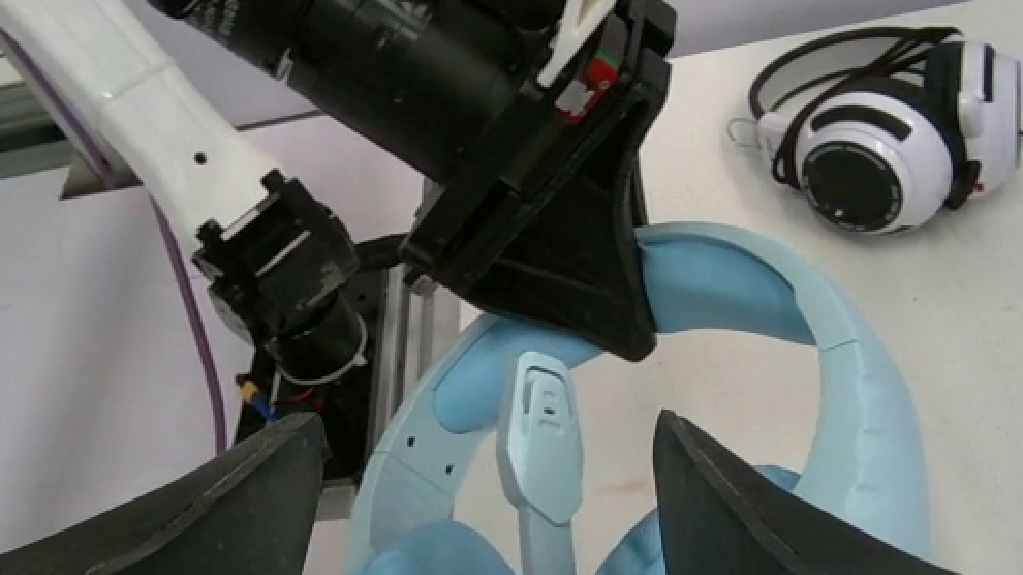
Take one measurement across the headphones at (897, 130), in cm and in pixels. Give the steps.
Physical size: about 15.7 cm
Edge pixels: (757, 130), (1019, 130)
Size in pixels = 1019 - 757 = 262 px
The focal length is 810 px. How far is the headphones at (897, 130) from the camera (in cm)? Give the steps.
Distance from the camera = focal length * physical size / size in pixels = 810 * 15.7 / 262 = 48.5 cm
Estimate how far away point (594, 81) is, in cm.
20.3
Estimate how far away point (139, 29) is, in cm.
42.1
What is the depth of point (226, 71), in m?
0.74
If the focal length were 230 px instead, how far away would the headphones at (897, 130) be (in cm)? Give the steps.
Distance from the camera = focal length * physical size / size in pixels = 230 * 15.7 / 262 = 13.8 cm
